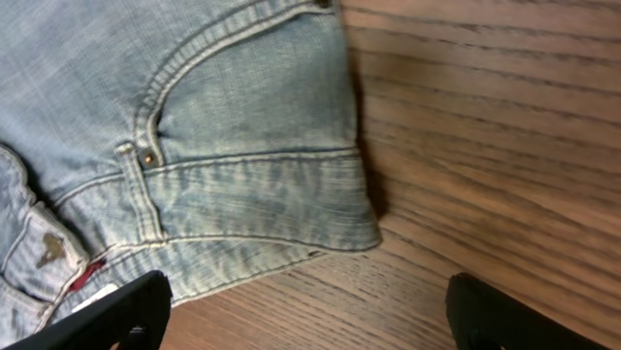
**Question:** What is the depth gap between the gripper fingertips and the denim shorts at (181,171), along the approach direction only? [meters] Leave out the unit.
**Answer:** 0.062

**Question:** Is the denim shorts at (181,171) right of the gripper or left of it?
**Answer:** left

